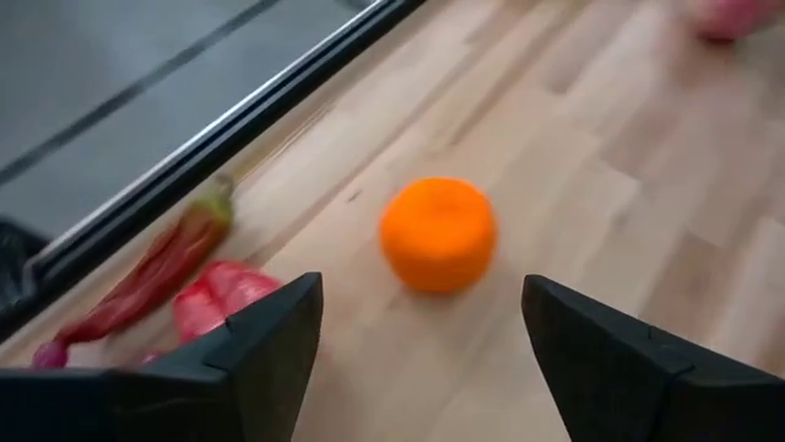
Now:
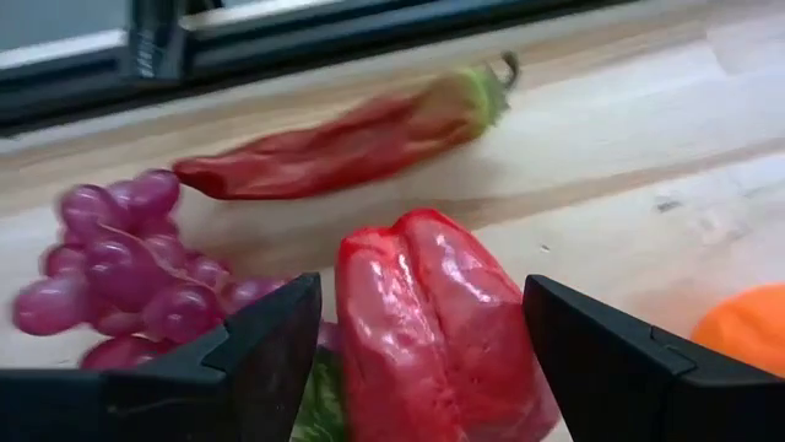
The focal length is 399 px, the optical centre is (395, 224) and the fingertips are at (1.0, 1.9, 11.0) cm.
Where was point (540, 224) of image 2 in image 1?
[296, 243]
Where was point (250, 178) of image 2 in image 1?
[108, 317]
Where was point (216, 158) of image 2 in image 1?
[82, 320]
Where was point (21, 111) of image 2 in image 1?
out of view
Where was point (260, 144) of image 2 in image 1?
[106, 298]
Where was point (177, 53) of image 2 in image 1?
[29, 281]
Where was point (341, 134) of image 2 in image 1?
[147, 267]
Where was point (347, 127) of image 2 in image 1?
[147, 262]
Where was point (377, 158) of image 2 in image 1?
[174, 267]
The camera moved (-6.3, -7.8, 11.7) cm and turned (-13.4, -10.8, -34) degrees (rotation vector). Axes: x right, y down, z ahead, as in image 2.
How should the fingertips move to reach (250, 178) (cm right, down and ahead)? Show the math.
Match in image 1: (108, 317)
Lens distortion: small
With the camera's turn undone = (108, 317) rotated by (13.4, 10.8, 34) degrees = (225, 83)
Shift in y = 83 - 178 = -95 px
Pixels from centre = 83 - 224 = -141 px
Depth = (focal length * move down - pixels from centre * move ahead) / shift = (399 * (-7.8) - (-141) * 11.7) / (-95) = (-3112.2 - (-1649.7)) / (-95) = -1462.5 / (-95) = 15.4 cm
Right of the camera = (x - centre x) * depth / focal length = (250 - 395) * 15.4 / 399 = -5.6 cm
Down from the camera = (y - centre y) * depth / focal length = (178 - 224) * 15.4 / 399 = -1.8 cm
Offset = (right, down, depth) - fingertips = (-5.6, -1.8, 15.4) - (1.0, 1.9, 11.0) = (-6.6, -3.7, 4.4) cm
Between the fingers? no
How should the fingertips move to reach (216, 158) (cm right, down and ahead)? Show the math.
Match in image 1: (82, 320)
Lens distortion: small
With the camera's turn undone = (82, 320) rotated by (13.4, 10.8, 34) degrees = (206, 73)
Shift in y = 73 - 158 = -85 px
Pixels from centre = 73 - 224 = -151 px
Depth = (focal length * move down - pixels from centre * move ahead) / shift = (399 * (-7.8) - (-151) * 11.7) / (-85) = (-3112.2 - (-1766.7)) / (-85) = -1345.5 / (-85) = 15.8 cm
Right of the camera = (x - centre x) * depth / focal length = (216 - 395) * 15.8 / 399 = -7.1 cm
Down from the camera = (y - centre y) * depth / focal length = (158 - 224) * 15.8 / 399 = -2.6 cm
Offset = (right, down, depth) - fingertips = (-7.1, -2.6, 15.8) - (1.0, 1.9, 11.0) = (-8.1, -4.5, 4.8) cm
Between the fingers? no
